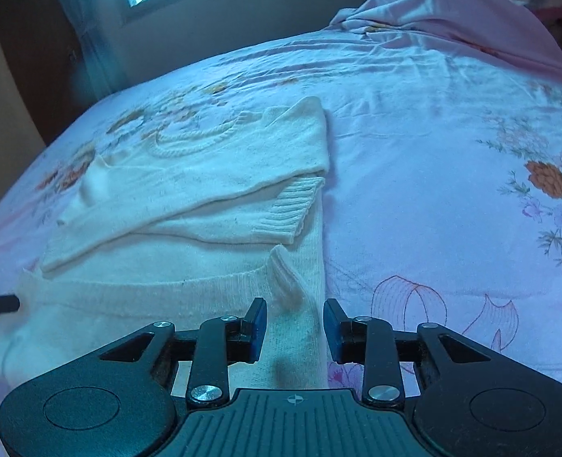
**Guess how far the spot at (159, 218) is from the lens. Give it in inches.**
Around 11.3 in.

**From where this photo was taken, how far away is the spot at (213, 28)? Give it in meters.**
Around 1.546 m.

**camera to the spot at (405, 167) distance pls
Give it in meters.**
Around 0.260 m.

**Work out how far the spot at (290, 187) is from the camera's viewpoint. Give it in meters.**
Around 0.271 m.

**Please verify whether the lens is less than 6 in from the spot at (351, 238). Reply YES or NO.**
NO.

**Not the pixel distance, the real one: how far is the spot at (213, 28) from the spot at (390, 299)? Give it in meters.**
Around 1.937 m.

